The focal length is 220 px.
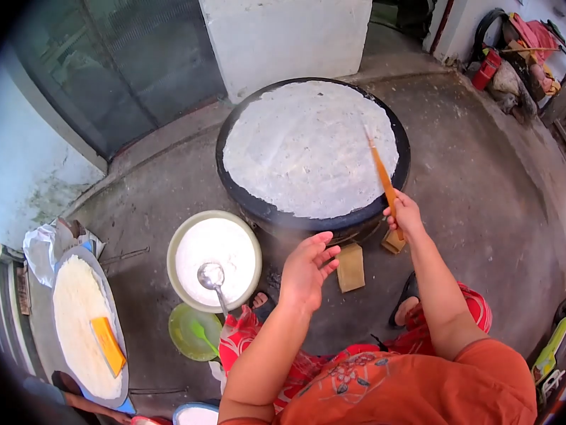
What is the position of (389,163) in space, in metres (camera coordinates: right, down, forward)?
(0.304, -0.140, 0.559)

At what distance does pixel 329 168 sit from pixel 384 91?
36.97 inches

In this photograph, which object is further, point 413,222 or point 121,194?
point 121,194

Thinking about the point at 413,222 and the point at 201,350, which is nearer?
the point at 413,222

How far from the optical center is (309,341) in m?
0.673

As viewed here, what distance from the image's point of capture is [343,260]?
671 millimetres

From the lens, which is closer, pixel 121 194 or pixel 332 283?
pixel 332 283

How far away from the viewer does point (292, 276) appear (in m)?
0.282

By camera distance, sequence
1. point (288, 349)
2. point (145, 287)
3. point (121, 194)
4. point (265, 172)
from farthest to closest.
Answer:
point (121, 194) → point (145, 287) → point (265, 172) → point (288, 349)

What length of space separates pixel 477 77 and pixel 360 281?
219.6 cm

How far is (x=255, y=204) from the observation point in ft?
1.800

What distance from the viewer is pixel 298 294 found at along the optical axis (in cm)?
27.2

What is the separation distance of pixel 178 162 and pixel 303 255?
931 mm

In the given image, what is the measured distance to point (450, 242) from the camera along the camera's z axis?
77.1cm

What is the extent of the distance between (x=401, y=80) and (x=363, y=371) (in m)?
1.592

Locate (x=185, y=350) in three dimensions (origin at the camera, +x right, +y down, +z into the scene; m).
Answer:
(-0.367, 0.511, 0.628)

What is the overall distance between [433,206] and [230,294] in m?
0.921

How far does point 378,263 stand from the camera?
767mm

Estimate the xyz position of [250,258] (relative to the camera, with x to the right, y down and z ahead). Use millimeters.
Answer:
(-106, 147, 687)

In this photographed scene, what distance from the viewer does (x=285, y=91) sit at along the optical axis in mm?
701

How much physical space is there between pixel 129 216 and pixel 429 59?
2411 millimetres

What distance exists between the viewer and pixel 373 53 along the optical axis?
3.698 ft

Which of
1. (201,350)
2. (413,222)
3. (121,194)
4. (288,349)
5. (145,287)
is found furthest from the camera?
(121,194)
